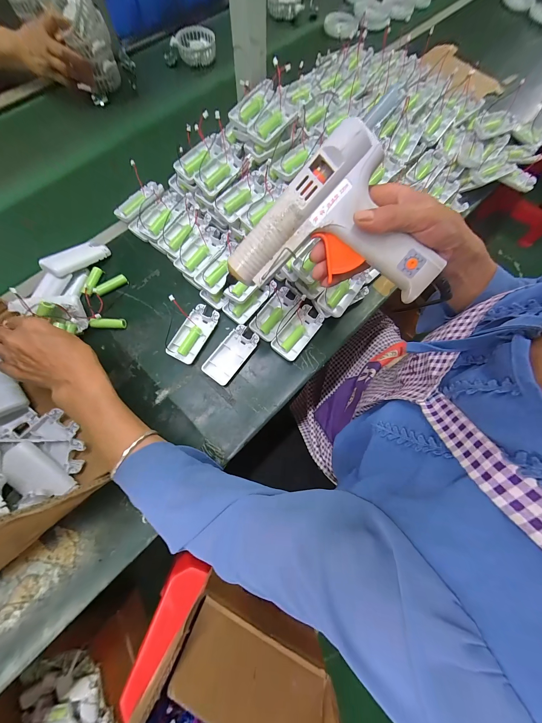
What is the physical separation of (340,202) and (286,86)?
348 mm

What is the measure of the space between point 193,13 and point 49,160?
0.477 m

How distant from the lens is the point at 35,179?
0.568m

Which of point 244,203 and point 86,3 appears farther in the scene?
point 86,3

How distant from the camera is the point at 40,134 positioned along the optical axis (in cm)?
54.4

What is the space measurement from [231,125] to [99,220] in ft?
1.539

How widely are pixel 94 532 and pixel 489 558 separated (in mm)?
408

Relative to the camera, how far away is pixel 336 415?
542 mm

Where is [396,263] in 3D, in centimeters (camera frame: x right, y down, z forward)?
(12.1, -9.4, 24.0)

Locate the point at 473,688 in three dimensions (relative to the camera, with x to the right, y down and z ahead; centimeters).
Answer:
(7.9, 12.8, 9.7)

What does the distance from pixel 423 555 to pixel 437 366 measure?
0.163 metres

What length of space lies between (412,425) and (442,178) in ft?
1.613

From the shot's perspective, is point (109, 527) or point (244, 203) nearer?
point (109, 527)

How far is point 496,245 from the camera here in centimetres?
121.0

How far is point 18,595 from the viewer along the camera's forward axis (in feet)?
0.970

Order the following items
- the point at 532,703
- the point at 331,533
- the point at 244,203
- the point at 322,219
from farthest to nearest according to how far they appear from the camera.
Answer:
1. the point at 244,203
2. the point at 322,219
3. the point at 331,533
4. the point at 532,703

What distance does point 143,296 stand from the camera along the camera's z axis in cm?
41.1

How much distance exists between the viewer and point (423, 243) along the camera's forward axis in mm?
230

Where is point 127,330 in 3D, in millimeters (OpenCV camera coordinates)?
(-228, -49, 394)

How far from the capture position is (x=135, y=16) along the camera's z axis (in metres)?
0.660

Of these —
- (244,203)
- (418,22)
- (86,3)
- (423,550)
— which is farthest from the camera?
(418,22)

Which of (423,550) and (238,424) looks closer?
(423,550)

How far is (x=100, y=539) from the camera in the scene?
31.8cm
